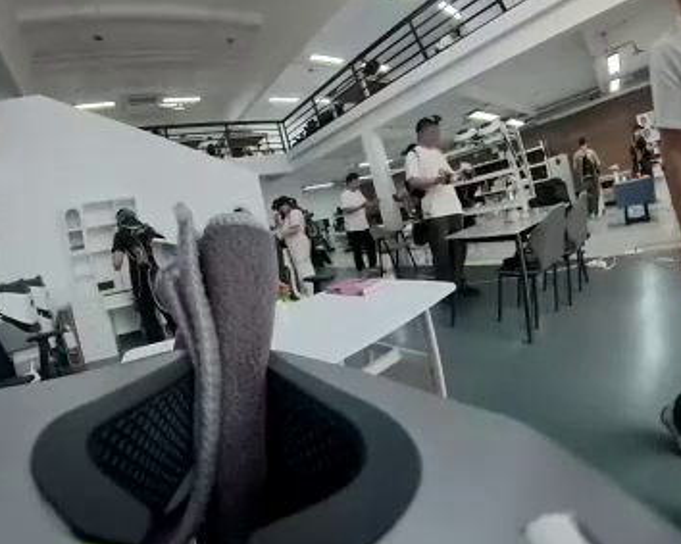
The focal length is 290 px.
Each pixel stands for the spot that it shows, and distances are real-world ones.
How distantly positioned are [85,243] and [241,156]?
410.9 cm

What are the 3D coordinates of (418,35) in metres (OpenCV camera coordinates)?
(1.431, -3.372, 3.653)

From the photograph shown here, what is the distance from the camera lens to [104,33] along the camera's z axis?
3.440 meters

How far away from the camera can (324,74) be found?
298.84 inches

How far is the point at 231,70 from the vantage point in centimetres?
662.7

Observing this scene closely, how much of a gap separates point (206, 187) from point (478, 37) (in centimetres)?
411.0

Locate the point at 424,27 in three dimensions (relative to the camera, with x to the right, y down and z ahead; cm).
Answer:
(156.9, -354.5, 367.1)

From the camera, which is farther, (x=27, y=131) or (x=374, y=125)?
(x=374, y=125)

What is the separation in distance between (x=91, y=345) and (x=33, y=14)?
20.827 feet

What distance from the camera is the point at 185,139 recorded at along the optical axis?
5.039 metres

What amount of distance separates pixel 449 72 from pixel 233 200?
352.7 centimetres

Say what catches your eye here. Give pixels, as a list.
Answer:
- grey cloth (235, 320)

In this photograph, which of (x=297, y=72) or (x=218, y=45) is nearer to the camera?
(x=218, y=45)

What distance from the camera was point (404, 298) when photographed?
1155mm

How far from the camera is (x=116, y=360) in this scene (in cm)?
252.1

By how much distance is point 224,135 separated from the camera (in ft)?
18.104

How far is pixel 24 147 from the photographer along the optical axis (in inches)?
77.94

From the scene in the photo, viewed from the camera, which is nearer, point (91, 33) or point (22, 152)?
point (22, 152)
